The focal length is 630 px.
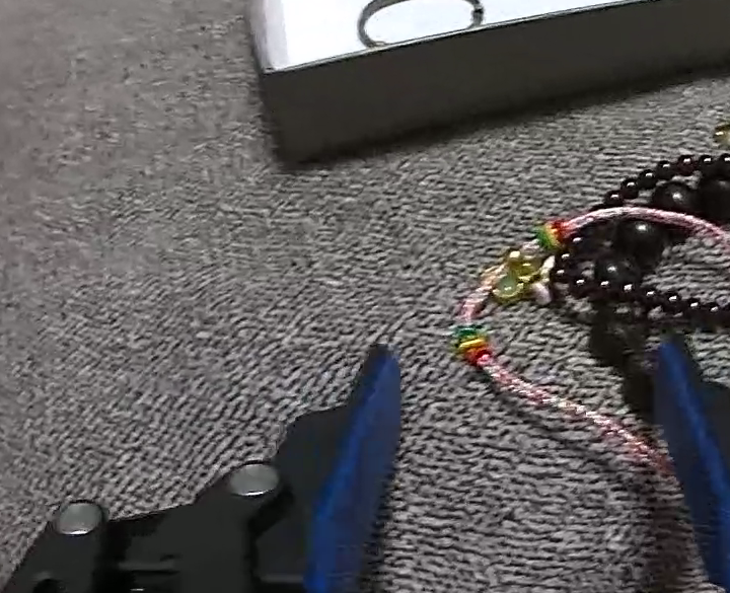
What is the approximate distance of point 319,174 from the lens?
0.181 metres

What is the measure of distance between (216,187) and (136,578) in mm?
132

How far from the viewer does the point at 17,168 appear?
8.36 inches

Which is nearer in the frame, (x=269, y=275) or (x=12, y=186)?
(x=269, y=275)

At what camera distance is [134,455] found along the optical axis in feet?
0.454

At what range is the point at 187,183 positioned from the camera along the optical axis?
0.625 feet

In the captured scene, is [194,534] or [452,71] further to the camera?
[452,71]

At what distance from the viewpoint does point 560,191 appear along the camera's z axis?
0.163 meters

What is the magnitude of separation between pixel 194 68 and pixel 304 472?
186 mm

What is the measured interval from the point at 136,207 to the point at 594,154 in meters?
0.141

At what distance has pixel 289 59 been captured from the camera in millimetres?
214

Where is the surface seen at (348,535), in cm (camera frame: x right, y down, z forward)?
(-0.4, 3.4, 8.5)

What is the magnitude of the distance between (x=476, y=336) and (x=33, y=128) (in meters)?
0.199

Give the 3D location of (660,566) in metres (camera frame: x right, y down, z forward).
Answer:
(0.058, 0.060, 0.113)

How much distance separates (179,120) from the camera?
211mm

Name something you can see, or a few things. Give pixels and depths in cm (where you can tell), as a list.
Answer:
- grey tray (601, 65): 17.1 cm
- pink cord bracelet (471, 344)

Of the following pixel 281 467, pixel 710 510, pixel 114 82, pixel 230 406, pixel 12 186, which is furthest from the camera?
pixel 114 82

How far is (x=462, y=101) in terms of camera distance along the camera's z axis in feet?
0.578
